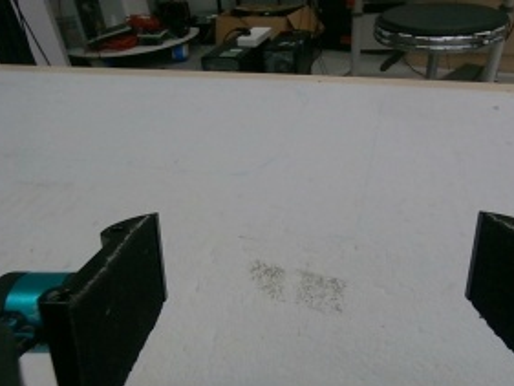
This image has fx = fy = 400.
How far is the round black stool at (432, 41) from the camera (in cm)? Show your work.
Physical size: about 27.6 cm
Edges: (377, 41), (502, 41)
Size in the image = 502 - 377 = 125 px
Depth = focal length * physical size / size in the image = 400 * 27.6 / 125 = 88.3 cm
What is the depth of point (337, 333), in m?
0.17
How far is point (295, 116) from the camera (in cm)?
35.9
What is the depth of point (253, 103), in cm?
39.1
